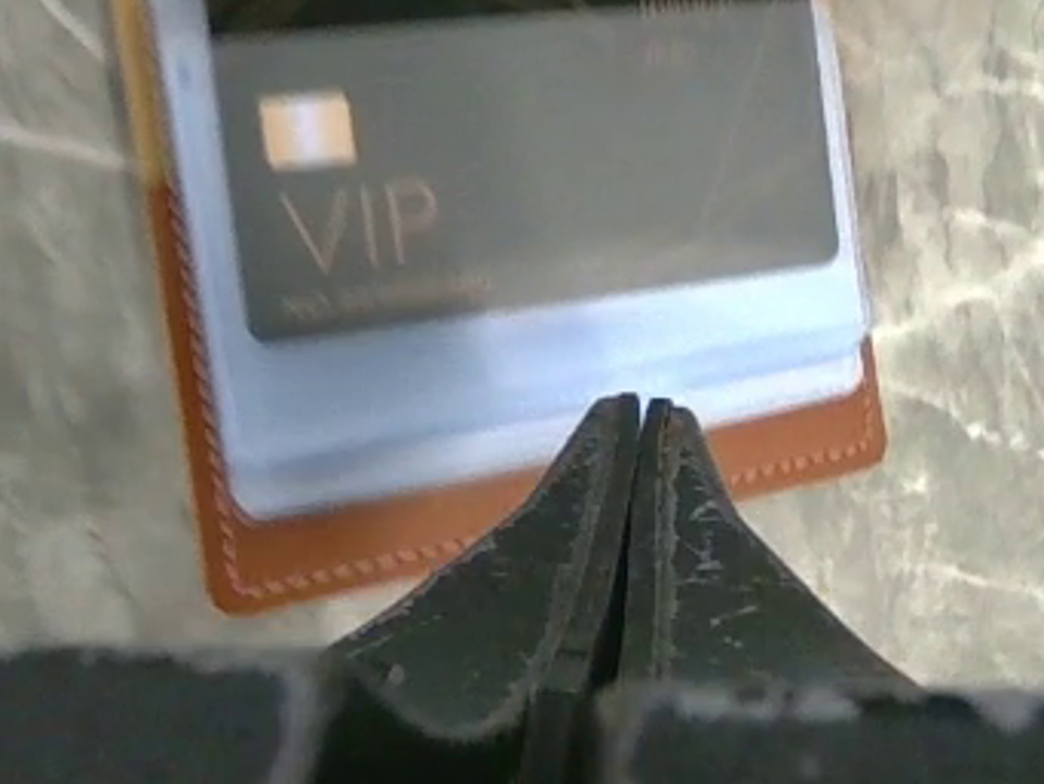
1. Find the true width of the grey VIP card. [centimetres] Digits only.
4
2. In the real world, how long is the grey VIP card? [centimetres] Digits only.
8
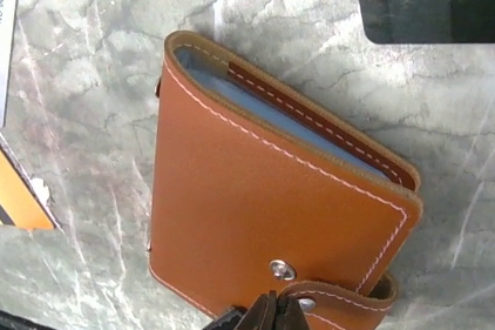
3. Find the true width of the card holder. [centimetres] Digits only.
8
